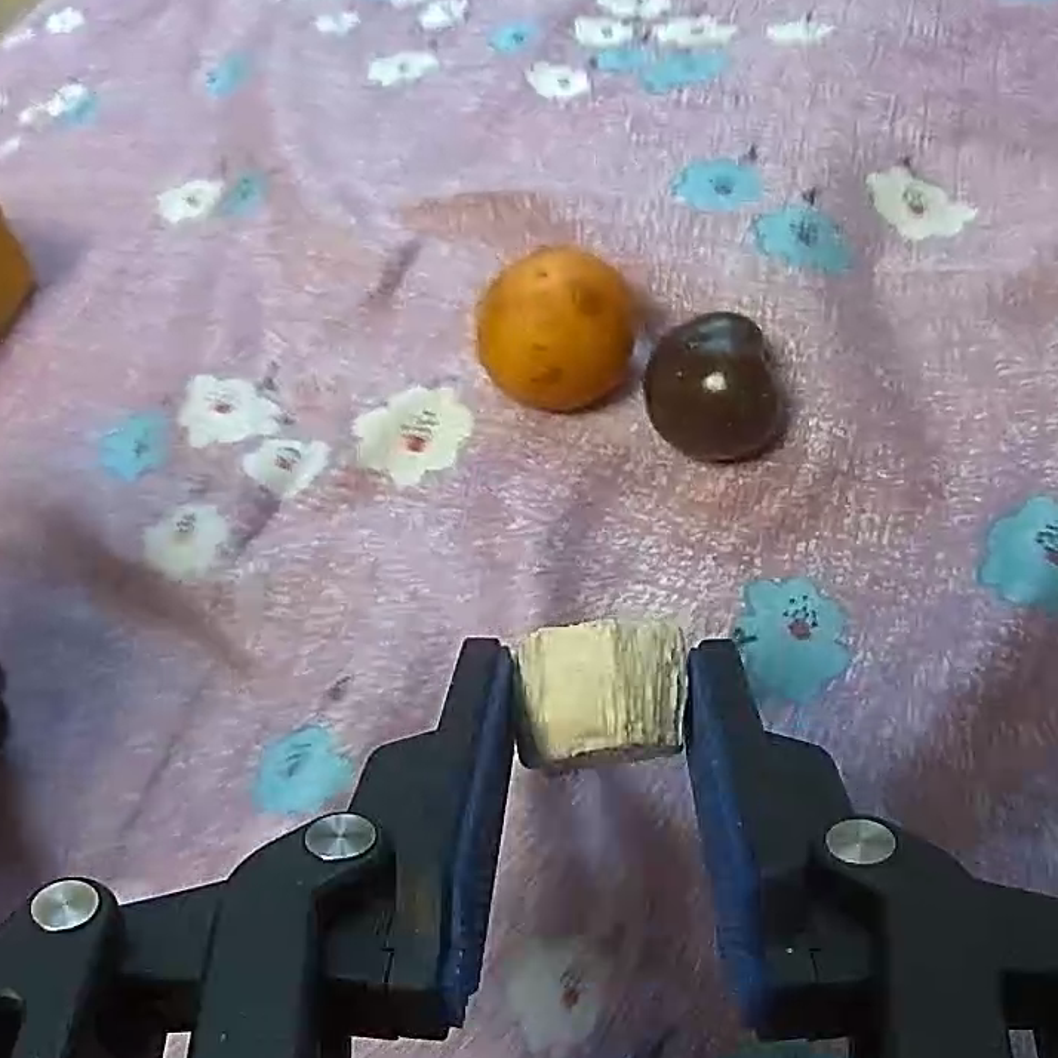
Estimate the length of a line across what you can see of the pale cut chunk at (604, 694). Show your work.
Actual size: about 1.8 cm
Endpoints: (594, 621), (614, 759)
Apparent size = sqrt((614 - 594)^2 + (759 - 621)^2) = 139 px
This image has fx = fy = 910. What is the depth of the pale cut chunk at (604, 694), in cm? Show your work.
Depth = focal length * actual size / apparent size = 910 * 1.8 / 139 = 11.8 cm
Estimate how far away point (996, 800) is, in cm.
12.4
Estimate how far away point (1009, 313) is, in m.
0.179
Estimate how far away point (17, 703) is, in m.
0.163
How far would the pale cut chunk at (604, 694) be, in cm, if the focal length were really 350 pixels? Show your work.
Depth = focal length * actual size / apparent size = 350 * 1.8 / 139 = 4.5 cm
